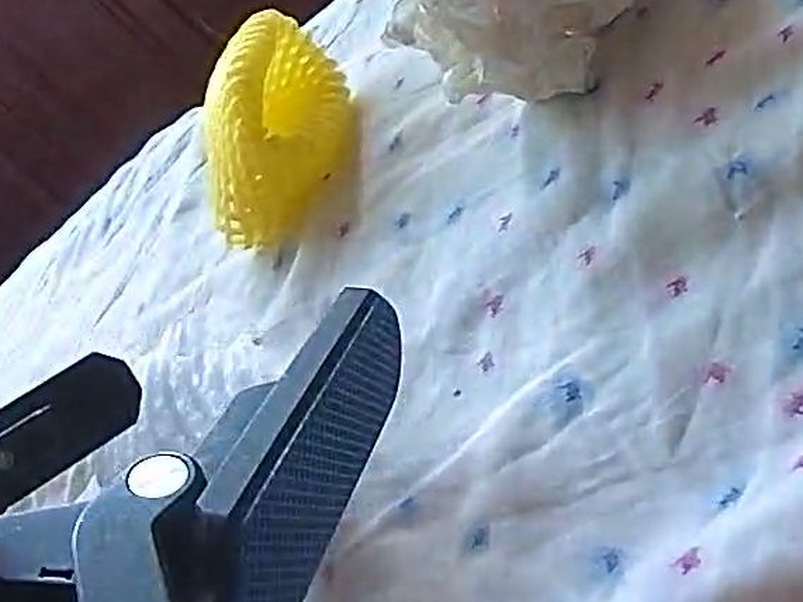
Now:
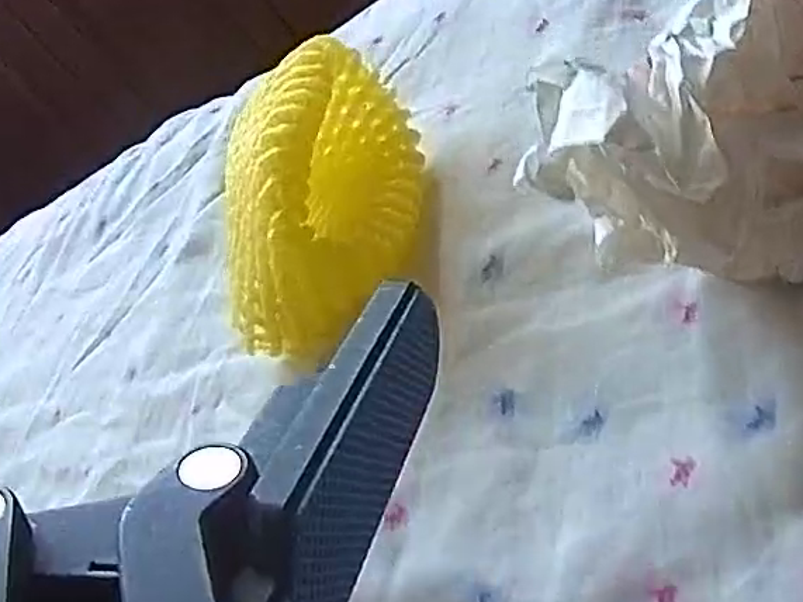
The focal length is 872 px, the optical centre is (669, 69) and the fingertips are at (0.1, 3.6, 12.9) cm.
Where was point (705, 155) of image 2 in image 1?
out of view
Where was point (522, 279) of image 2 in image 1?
[415, 146]
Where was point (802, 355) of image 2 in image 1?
[579, 134]
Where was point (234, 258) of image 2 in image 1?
[212, 173]
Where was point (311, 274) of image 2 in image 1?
[268, 169]
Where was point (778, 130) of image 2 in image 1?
out of view
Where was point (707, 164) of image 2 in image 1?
out of view
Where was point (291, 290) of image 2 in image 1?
[255, 184]
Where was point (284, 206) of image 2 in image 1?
[245, 115]
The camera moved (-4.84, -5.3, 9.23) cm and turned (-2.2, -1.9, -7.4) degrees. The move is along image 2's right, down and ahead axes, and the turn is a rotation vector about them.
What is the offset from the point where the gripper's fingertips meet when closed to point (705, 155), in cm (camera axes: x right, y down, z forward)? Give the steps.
Match in image 1: out of view, so can't triangulate
Depth ~ 15.5 cm
Right of the camera = (x - centre x) * depth / focal length = (705 - 669) * 15.5 / 872 = 0.6 cm
Down from the camera = (y - centre y) * depth / focal length = (155 - 69) * 15.5 / 872 = 1.5 cm
Offset = (right, down, depth) - fingertips = (0.6, 1.5, 15.5) - (0.1, 3.6, 12.9) = (0.5, -2.1, 2.6) cm
Would the fingertips close on that exact spot? no
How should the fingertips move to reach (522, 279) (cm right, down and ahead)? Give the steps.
Match in image 1: (415, 146)
Lens distortion: small
Without the rotation = (415, 146) rotated by (2.2, 1.9, 7.4) degrees = (441, 81)
Shift in y = 81 - 279 = -198 px
Pixels from centre = 81 - 69 = 12 px
Depth = (focal length * move down - pixels from centre * move ahead) / shift = (872 * (-5.3) - 12 * 9.23) / (-198) = (-4621.6 - 110.76) / (-198) = -4732.36 / (-198) = 23.9 cm
Right of the camera ~ -4.2 cm
Down from the camera ~ 5.9 cm
Offset = (right, down, depth) - fingertips = (-4.2, 5.9, 23.9) - (0.1, 3.6, 12.9) = (-4.3, 2.3, 11.0) cm
Would the fingertips close on that exact spot? no
